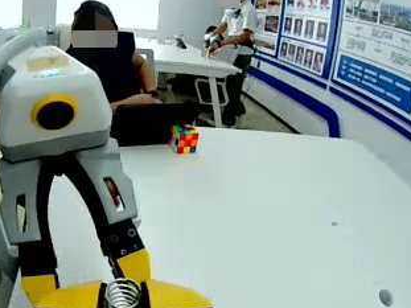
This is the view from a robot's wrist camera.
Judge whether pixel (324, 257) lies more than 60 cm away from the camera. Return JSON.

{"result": false}

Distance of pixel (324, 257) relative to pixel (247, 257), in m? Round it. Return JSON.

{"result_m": 0.16}

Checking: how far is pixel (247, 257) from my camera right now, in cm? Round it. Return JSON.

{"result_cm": 43}

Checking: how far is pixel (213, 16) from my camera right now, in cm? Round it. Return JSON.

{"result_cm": 445}

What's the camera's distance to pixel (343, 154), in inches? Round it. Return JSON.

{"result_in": 38}

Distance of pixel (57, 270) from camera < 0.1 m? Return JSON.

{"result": false}

